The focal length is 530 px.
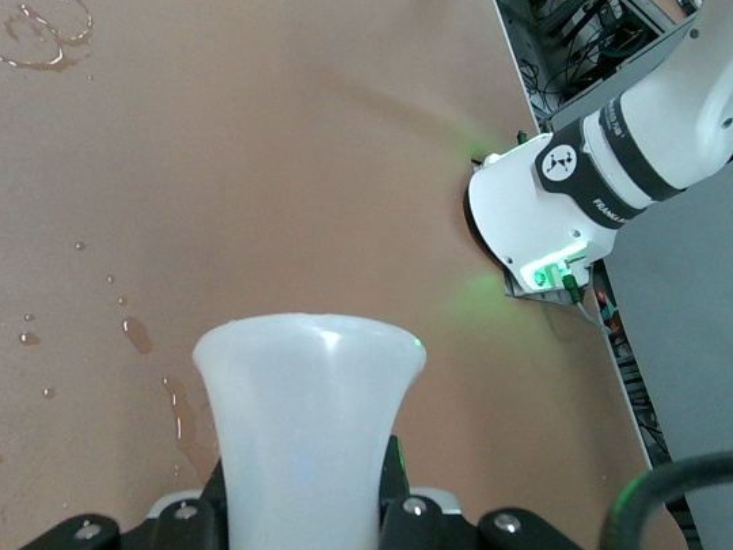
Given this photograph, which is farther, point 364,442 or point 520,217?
point 520,217

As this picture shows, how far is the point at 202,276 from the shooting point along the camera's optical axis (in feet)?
1.215

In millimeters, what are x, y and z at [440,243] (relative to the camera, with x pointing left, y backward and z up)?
(-78, -563, 33)

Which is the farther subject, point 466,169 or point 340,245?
point 466,169

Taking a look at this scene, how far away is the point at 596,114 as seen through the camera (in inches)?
20.46

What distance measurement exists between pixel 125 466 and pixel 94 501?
0.076ft

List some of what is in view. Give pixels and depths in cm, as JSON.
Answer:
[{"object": "sauce bottle", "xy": [308, 459], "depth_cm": 12.0}]

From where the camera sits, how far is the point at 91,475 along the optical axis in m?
0.280

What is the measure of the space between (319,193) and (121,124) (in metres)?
0.174

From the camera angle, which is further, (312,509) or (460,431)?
(460,431)

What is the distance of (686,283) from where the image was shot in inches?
47.05

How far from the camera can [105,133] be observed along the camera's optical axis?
1.194 ft

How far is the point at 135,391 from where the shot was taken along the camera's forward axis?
1.022ft

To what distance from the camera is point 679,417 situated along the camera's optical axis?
1.165m

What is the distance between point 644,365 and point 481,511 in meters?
0.950

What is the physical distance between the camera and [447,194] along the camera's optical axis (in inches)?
23.91

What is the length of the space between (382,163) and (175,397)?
0.329 metres

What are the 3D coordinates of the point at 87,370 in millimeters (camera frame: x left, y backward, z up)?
(162, -299, -55)
